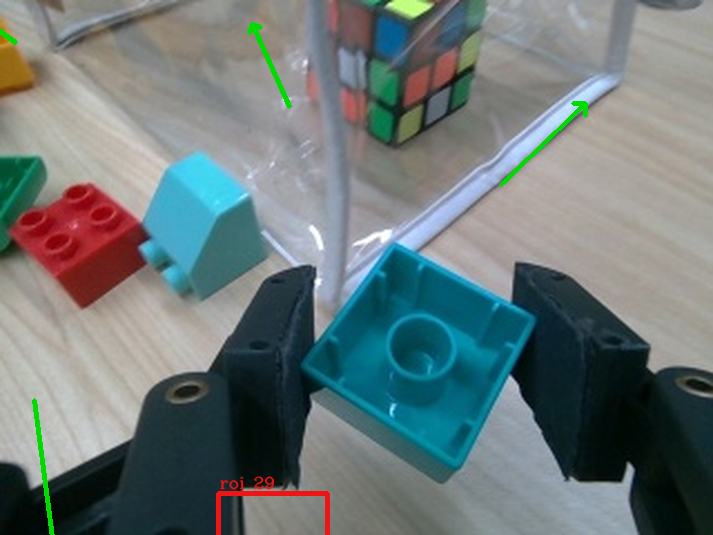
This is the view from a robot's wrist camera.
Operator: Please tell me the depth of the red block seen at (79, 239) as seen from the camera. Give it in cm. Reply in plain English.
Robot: That's 16.4 cm.
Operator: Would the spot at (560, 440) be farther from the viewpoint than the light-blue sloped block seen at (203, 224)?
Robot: no
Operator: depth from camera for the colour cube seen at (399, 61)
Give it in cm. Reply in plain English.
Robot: I'd say 18.6 cm.
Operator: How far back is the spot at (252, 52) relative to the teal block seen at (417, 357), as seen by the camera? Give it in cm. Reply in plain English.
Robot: My estimate is 18.1 cm.
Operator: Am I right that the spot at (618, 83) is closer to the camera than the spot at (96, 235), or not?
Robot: no
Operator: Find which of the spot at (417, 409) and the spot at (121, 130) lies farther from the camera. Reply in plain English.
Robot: I think the spot at (121, 130).
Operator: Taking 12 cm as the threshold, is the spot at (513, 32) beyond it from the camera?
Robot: yes
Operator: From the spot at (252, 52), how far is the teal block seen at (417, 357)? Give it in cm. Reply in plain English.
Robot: It comes to 23.8 cm.
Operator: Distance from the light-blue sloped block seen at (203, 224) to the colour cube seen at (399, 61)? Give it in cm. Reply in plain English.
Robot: 9.7 cm or so.
